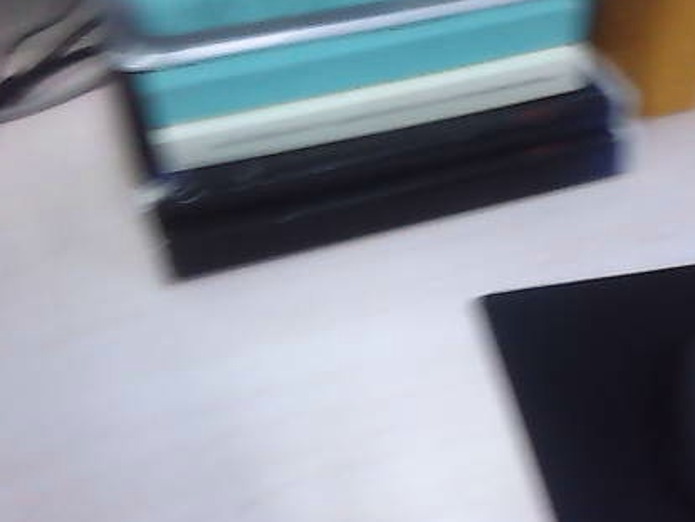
Work out how far the point at (276, 425) is from the camera's viewpoint. (in centimeters) Answer in JSON.
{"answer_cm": 36.7}
What is the distance between the camera and the point at (266, 20)? (in centimeters) Answer in JSON.
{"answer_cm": 42.0}
Give me the range from the camera to the point at (94, 313). (in centimeters) Answer in JSON.
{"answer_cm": 42.1}
How far is the point at (580, 307) from where the picture was taken? (in centimeters) Answer in JSON.
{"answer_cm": 40.4}
What distance is the point at (173, 98) from the camera at? (in centimeters) Answer in JSON.
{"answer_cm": 40.0}
Tell me how far into the scene the point at (343, 62) sits, measured from the camera. (in centimeters) Answer in JSON.
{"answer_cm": 41.6}
How far off is the point at (506, 259) from whoever took this picture? (in centimeters) Answer in JSON.
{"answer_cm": 43.3}
